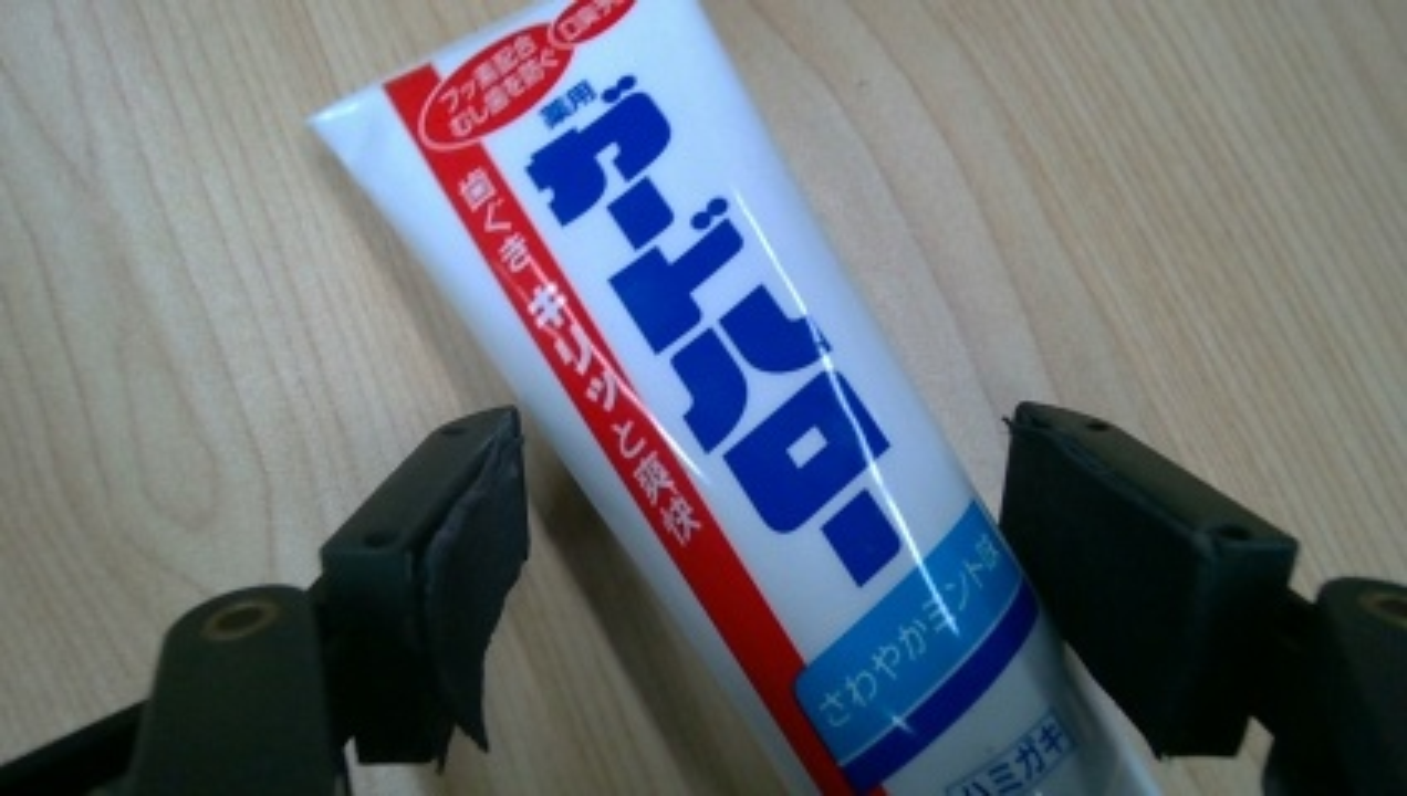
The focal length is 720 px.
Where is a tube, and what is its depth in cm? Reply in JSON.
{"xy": [731, 379], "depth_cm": 8.6}
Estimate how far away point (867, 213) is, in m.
0.12
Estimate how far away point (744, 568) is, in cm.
8.3
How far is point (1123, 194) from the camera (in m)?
0.13
